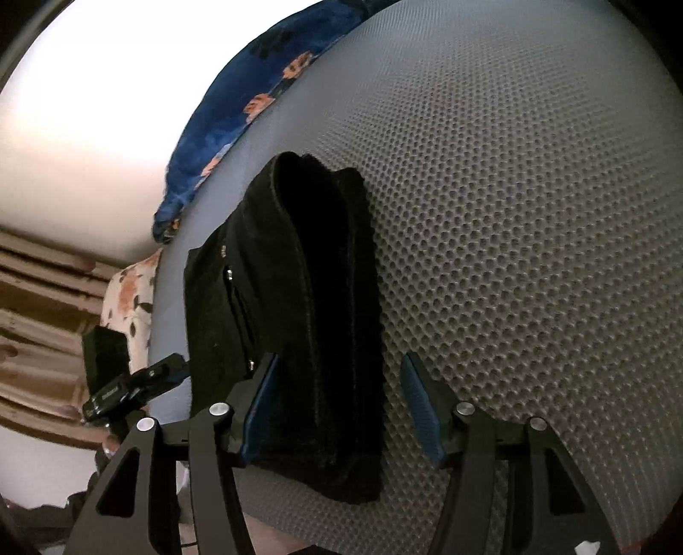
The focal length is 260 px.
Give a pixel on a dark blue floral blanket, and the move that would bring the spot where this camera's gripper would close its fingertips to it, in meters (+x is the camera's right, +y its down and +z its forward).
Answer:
(239, 110), offset (-0.172, -0.344, 0.225)

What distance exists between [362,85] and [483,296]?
0.739ft

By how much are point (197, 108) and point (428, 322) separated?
0.541m

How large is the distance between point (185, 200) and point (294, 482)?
0.647 m

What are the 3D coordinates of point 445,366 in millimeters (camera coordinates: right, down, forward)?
(47, 34, 106)

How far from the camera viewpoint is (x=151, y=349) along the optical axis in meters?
0.638

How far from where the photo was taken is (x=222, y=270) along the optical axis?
18.6 centimetres

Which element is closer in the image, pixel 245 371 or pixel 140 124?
pixel 245 371

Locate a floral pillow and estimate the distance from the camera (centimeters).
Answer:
(128,307), 71.0 centimeters

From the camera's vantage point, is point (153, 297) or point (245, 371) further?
point (153, 297)

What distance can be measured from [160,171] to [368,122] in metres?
0.673

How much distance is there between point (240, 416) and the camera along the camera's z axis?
74 mm

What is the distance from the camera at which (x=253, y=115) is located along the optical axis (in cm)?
37.2

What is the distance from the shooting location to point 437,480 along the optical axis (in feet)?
0.300

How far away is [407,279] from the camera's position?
12.9 cm

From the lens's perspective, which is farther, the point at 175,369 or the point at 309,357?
the point at 175,369

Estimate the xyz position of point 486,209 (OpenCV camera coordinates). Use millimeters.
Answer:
(70, -38, 106)

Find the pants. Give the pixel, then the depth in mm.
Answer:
(307, 307), 106 mm

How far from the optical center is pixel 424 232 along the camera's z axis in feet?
0.420

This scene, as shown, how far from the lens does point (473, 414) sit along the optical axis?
0.227 feet
